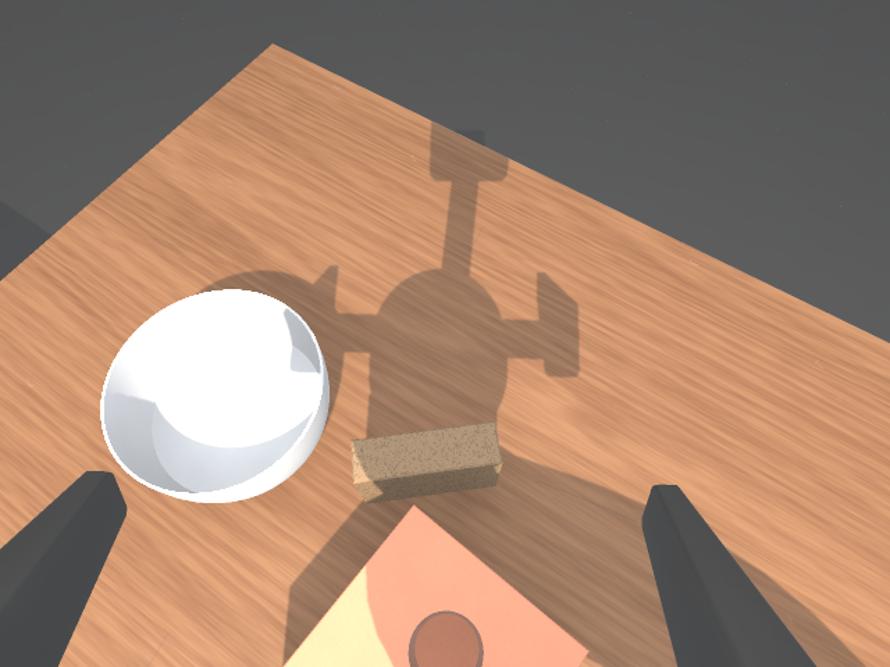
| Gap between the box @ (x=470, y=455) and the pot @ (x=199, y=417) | 2cm |
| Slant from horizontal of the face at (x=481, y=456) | 1° |
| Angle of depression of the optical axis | 64° |
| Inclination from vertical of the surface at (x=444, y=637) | 90° |
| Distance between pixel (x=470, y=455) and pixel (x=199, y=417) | 14cm |
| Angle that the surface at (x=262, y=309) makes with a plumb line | 4° |
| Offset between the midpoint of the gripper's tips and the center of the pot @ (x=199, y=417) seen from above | 12cm |
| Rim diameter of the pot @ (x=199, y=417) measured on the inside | 10cm |
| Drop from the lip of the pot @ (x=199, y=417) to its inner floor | 4cm |
